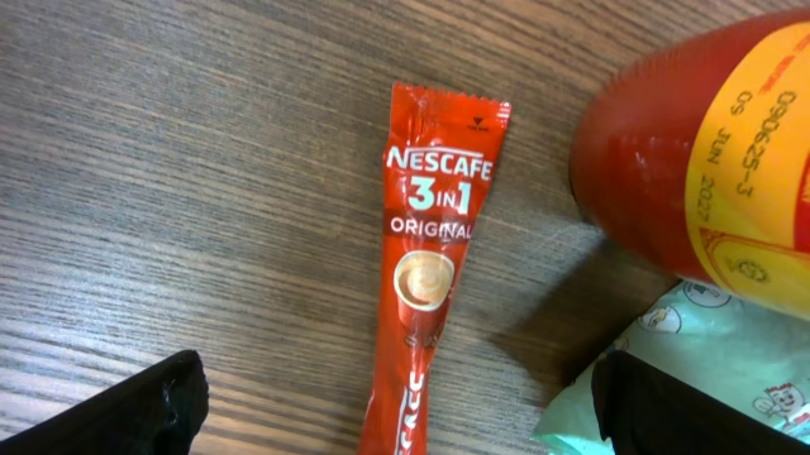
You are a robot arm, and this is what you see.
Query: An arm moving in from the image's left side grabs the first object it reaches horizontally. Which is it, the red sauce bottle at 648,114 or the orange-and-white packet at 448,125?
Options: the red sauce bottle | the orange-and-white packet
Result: the orange-and-white packet
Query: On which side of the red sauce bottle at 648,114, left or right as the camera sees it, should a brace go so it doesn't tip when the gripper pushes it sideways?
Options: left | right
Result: right
